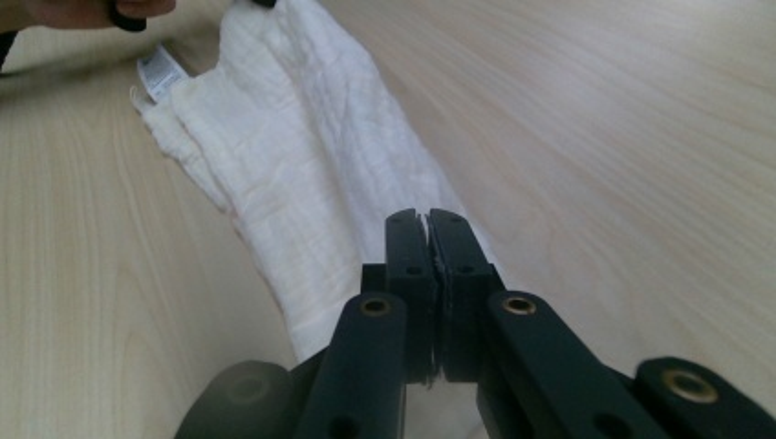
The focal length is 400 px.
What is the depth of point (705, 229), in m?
0.167
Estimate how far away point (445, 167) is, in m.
0.209
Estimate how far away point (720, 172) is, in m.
0.182
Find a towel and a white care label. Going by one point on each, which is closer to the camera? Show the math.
Towel: at (284, 130), depth ~ 23.6 cm
White care label: at (160, 70), depth ~ 30.8 cm
Compare the depths: 23.6 < 30.8
Closer to the camera: towel
